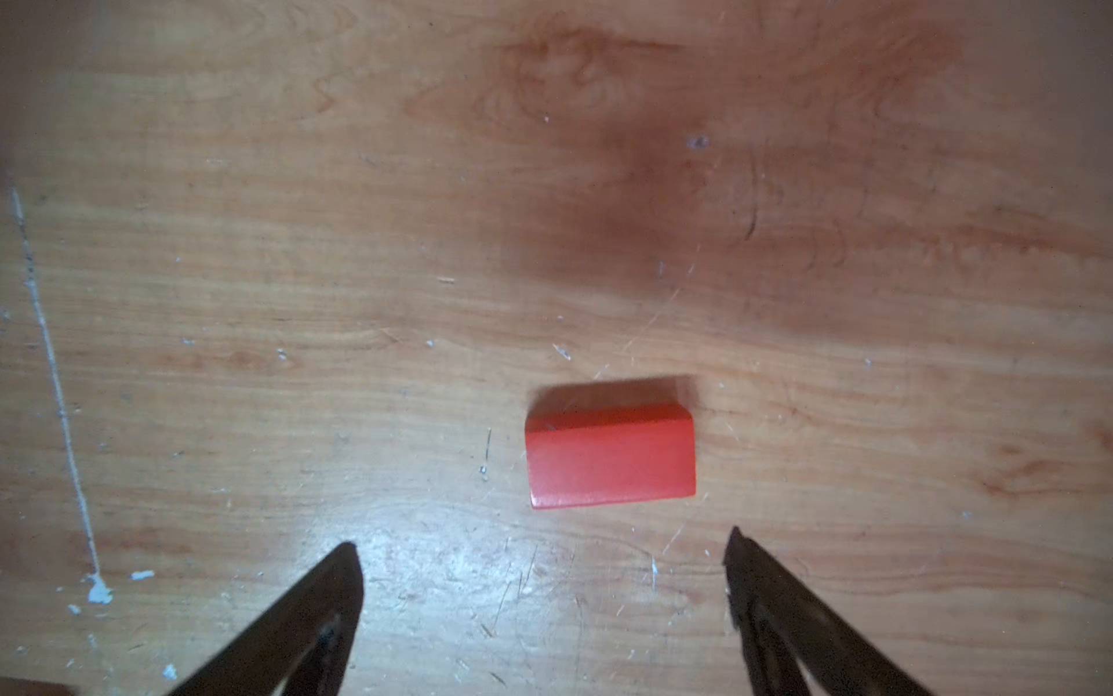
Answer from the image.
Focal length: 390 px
The estimate for the length of the laid red block is 6 centimetres.
